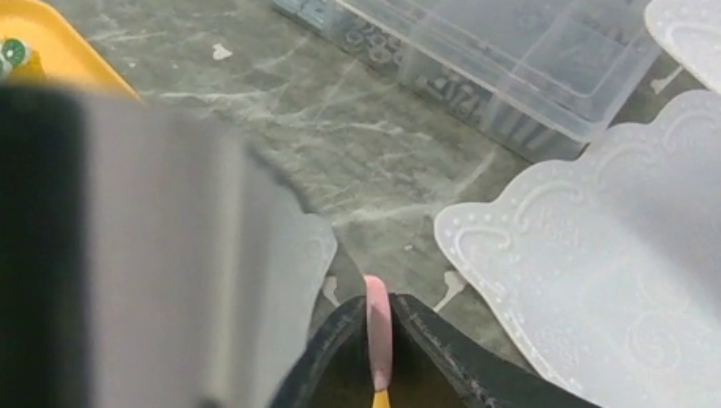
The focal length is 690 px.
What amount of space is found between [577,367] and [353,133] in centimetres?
15.3

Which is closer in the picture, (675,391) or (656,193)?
(675,391)

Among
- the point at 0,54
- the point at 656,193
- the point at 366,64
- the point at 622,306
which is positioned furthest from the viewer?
the point at 366,64

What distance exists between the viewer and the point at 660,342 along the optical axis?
1.018ft

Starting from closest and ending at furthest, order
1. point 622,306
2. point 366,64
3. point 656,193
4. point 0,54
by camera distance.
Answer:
point 0,54 → point 622,306 → point 656,193 → point 366,64

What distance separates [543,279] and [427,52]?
124mm

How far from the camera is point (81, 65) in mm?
342

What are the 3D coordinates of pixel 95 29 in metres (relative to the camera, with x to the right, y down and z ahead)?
(-0.147, -0.097, 0.368)

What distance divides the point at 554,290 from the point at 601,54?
0.418 feet

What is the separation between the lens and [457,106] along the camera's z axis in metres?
0.367

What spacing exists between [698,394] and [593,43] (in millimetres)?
175

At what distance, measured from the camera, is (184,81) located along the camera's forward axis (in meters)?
0.357

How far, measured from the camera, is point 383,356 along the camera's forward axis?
12.3 cm

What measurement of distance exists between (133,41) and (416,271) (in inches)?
7.82

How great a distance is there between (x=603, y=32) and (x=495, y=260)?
0.476 feet

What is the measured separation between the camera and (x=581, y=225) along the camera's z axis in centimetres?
33.6

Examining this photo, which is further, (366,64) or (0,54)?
(366,64)

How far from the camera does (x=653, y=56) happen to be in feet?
1.197

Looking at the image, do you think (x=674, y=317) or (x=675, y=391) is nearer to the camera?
(x=675, y=391)

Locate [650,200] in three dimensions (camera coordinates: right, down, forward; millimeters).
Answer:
(140, -2, 355)

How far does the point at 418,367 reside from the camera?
0.341 ft

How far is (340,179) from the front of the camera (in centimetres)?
33.6

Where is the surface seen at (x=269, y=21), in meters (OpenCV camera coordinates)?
(-0.054, -0.105, 0.396)
